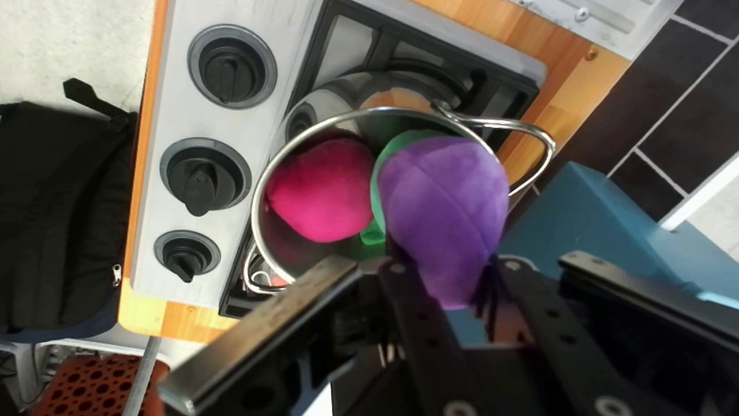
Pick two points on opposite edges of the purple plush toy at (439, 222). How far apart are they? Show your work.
Actual span ≈ 4.2 cm
Edge pixels: (403, 249), (506, 176)
Span in the image = √((506 - 403)² + (249 - 176)²) = 126 px
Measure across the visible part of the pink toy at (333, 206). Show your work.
Actual span ≈ 5.8 cm
Edge pixels: (304, 151), (350, 237)
Span in the image = √((350 - 304)² + (237 - 151)²) = 98 px
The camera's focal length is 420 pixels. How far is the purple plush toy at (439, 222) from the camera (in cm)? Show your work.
Depth = focal length × actual span / span in the image = 420 × 4.2 / 126 = 14.0 cm
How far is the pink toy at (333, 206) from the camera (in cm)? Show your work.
Depth = focal length × actual span / span in the image = 420 × 5.8 / 98 = 24.9 cm
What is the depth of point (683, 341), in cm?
10.2
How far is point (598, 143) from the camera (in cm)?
28.0
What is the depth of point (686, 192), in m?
0.215
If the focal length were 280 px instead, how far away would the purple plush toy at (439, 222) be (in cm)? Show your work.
Depth = focal length × actual span / span in the image = 280 × 4.2 / 126 = 9.3 cm
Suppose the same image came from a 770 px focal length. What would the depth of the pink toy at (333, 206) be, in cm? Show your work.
Depth = focal length × actual span / span in the image = 770 × 5.8 / 98 = 45.6 cm
